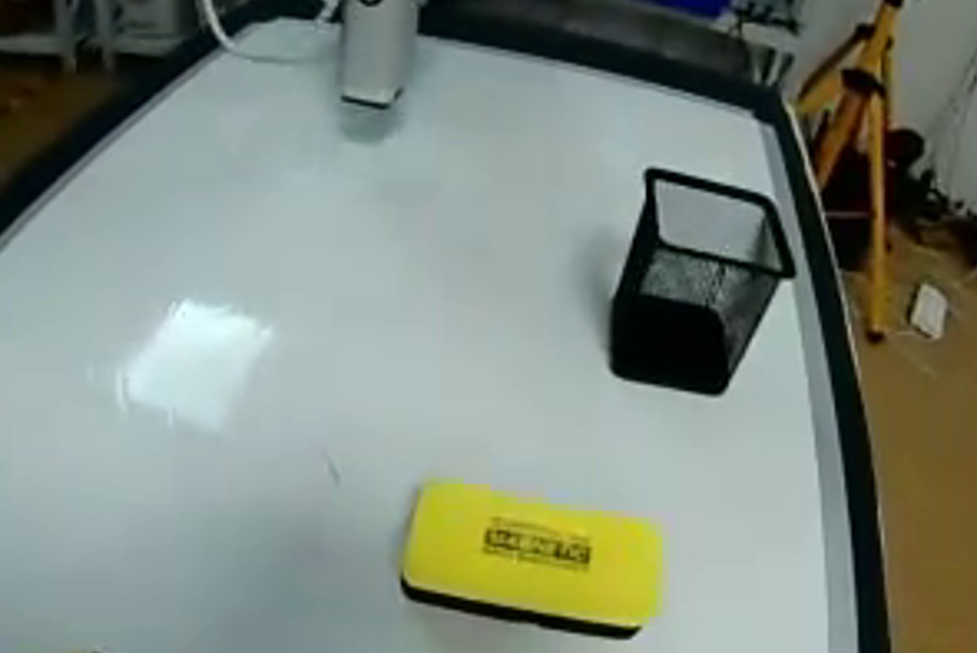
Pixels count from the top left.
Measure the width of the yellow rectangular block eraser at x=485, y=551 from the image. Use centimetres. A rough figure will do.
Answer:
5 cm.
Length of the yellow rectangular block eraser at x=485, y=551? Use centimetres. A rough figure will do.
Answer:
11 cm.
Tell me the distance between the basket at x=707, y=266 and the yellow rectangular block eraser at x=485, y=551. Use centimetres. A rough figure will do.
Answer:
17 cm.
